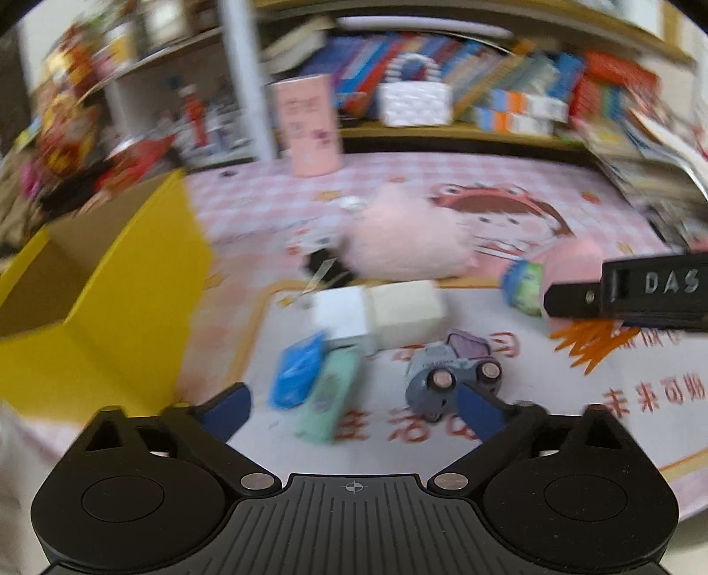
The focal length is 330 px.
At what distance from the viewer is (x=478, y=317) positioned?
0.26 metres

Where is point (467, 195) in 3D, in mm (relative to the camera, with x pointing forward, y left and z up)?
(413, -150, 147)

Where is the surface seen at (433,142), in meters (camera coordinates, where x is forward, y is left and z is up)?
(0.552, -0.144, 0.303)

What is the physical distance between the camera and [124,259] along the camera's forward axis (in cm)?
18.4

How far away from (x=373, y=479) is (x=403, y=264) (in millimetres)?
221

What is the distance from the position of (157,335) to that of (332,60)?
1.932ft

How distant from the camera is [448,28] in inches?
16.82

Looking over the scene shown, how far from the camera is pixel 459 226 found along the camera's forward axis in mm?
271

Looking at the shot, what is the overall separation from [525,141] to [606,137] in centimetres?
16.6

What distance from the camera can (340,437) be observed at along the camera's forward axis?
0.20 m

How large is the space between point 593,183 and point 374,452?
0.56 m

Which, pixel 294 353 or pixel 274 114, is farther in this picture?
pixel 274 114

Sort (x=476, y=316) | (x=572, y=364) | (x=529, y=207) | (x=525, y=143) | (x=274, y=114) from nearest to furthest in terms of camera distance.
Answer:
1. (x=572, y=364)
2. (x=476, y=316)
3. (x=529, y=207)
4. (x=525, y=143)
5. (x=274, y=114)

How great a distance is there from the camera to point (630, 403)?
0.18 metres

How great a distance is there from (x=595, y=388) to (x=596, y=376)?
1.2 centimetres

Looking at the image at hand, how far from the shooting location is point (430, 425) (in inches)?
7.91

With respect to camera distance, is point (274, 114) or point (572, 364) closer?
point (572, 364)

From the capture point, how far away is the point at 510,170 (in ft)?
1.56

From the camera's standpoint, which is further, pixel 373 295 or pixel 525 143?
pixel 525 143

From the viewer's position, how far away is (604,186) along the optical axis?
17.11 inches

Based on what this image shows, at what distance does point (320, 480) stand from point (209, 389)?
20.7 centimetres

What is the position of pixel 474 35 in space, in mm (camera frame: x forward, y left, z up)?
(435, -222, 505)

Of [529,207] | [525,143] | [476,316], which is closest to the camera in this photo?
[476,316]
